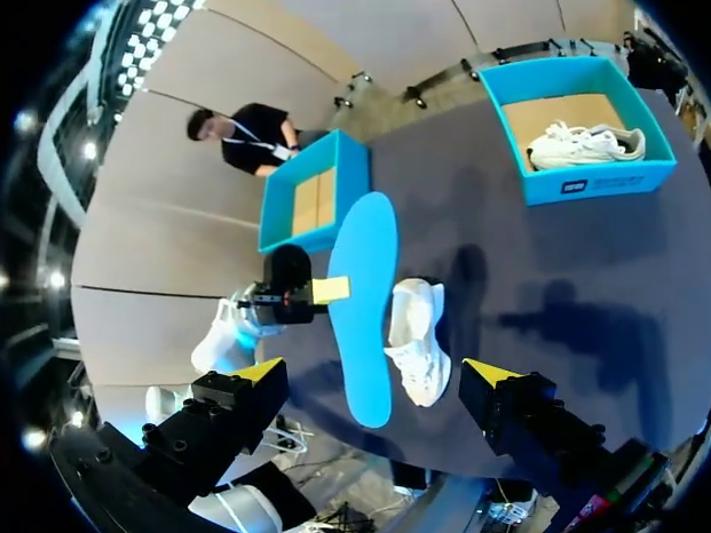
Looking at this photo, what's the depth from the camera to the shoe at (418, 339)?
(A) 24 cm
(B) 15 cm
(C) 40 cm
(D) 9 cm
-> C
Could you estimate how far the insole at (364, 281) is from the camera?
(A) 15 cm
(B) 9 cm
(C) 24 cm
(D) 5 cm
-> C
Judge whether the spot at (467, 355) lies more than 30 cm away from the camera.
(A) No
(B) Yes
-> B
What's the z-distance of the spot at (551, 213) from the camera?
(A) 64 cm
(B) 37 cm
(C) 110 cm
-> B
